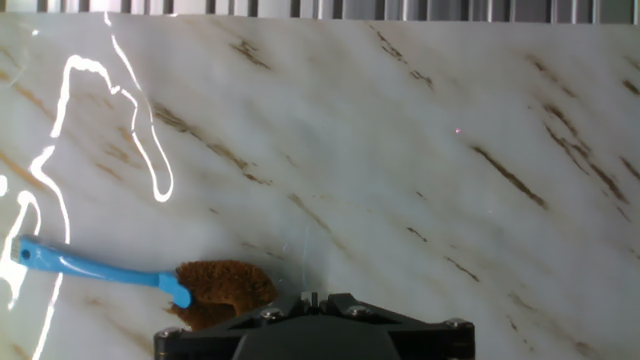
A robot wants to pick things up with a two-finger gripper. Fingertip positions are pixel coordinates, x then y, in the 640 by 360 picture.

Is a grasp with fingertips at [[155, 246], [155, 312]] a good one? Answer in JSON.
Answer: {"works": true}

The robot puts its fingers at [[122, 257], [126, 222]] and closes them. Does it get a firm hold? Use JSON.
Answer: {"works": false, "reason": "misses"}

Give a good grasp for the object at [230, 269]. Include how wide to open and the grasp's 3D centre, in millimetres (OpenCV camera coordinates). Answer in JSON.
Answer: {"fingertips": [[148, 294], [151, 258]], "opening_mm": 33, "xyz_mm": [-159, 93, 416]}

